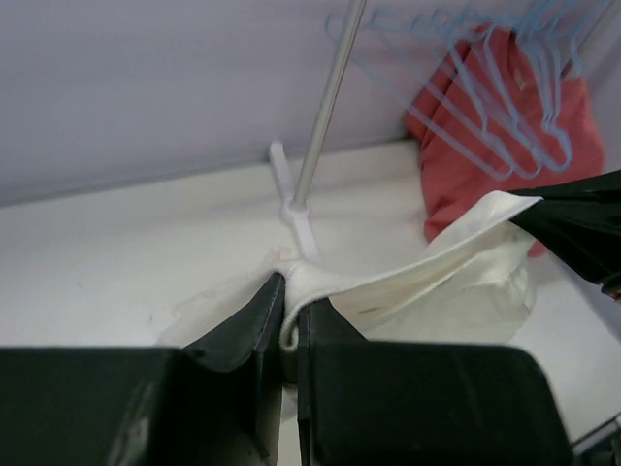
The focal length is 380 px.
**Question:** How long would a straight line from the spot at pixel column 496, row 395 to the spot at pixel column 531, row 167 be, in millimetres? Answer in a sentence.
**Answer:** A straight line from the spot at pixel column 496, row 395 to the spot at pixel column 531, row 167 would be 731 mm long.

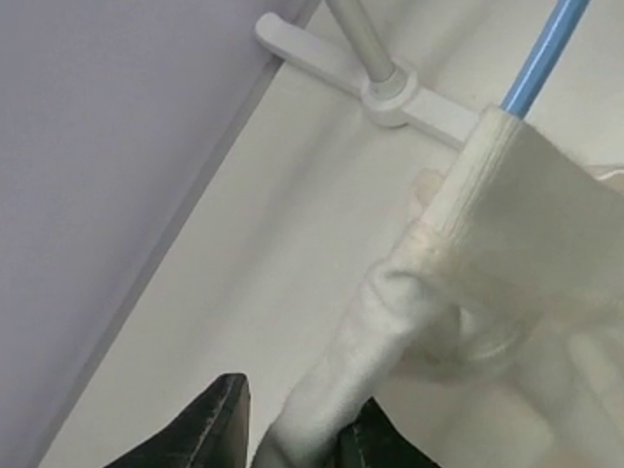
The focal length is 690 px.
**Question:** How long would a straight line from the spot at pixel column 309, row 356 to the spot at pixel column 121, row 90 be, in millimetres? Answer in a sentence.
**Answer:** A straight line from the spot at pixel column 309, row 356 to the spot at pixel column 121, row 90 would be 299 mm long.

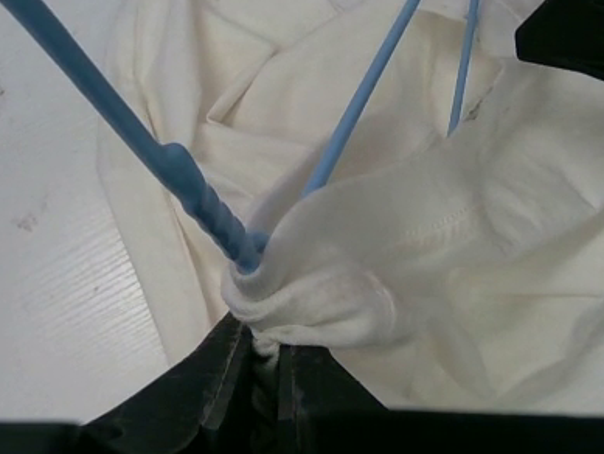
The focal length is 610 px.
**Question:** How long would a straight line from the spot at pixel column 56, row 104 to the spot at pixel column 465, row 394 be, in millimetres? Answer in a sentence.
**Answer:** A straight line from the spot at pixel column 56, row 104 to the spot at pixel column 465, row 394 would be 293 mm long.

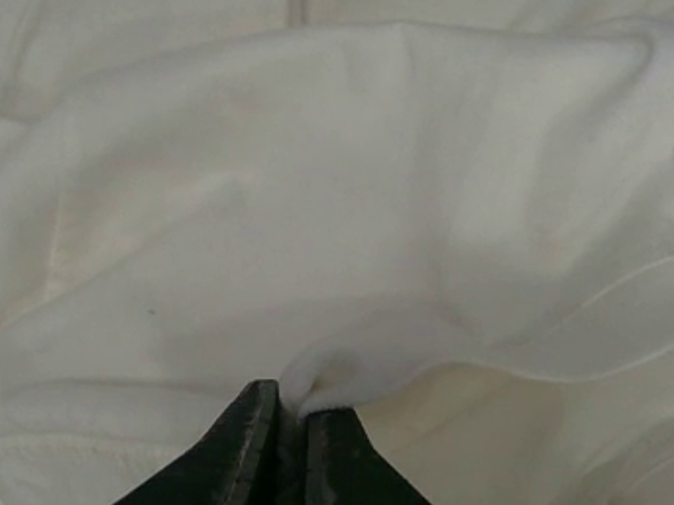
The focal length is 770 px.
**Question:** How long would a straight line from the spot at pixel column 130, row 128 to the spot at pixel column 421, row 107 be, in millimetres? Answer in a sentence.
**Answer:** A straight line from the spot at pixel column 130, row 128 to the spot at pixel column 421, row 107 would be 84 mm long.

